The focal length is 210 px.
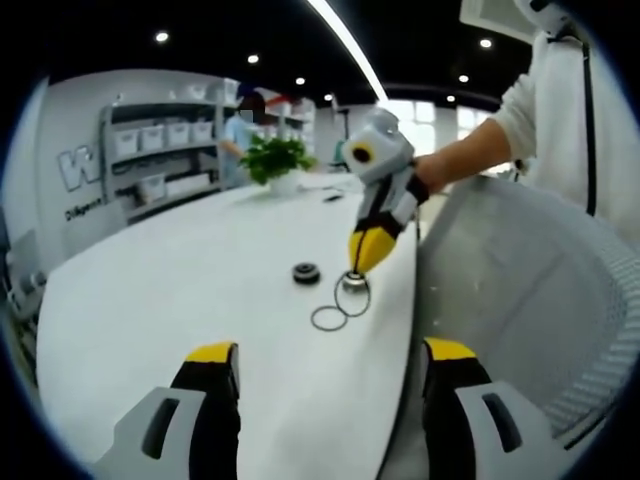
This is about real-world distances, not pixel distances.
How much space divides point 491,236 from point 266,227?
52.7 cm

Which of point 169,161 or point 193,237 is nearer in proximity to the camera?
point 193,237

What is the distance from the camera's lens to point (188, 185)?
85.91 inches

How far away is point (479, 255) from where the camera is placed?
0.758 ft

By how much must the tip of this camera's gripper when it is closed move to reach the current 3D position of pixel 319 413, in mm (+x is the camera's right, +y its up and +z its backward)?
(-9, -82, -22)

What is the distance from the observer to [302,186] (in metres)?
1.202

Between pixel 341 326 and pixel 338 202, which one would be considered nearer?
pixel 341 326

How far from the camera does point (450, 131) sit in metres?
4.088

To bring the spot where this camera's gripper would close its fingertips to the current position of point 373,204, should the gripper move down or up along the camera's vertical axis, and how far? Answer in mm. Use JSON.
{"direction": "up", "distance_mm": 109}

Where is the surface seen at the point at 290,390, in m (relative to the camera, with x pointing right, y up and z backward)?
(-0.032, -0.131, -0.159)

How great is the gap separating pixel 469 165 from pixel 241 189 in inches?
54.62

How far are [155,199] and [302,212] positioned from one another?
211.5 centimetres

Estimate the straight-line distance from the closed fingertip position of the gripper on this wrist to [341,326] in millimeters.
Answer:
128

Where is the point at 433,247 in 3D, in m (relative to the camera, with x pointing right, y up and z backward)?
(0.216, -0.003, -0.388)

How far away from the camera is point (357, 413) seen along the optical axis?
0.136 meters

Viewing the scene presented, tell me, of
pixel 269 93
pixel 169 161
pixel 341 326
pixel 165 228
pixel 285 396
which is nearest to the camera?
pixel 285 396

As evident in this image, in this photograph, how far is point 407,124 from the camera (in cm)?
450.5

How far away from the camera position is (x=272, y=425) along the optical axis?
12.4cm

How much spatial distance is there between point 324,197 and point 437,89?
4.734 m

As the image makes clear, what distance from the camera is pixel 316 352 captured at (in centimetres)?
20.2

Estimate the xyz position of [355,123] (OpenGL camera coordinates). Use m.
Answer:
(0.810, 3.319, -5.038)

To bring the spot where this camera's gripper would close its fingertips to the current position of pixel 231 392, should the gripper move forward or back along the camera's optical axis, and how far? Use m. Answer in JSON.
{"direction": "back", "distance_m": 0.043}

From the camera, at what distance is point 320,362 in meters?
0.190

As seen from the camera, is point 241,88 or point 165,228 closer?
point 165,228

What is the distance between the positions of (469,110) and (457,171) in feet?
19.231

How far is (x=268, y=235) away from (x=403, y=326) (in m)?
0.387

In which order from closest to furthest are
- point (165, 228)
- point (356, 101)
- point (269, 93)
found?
point (165, 228)
point (269, 93)
point (356, 101)
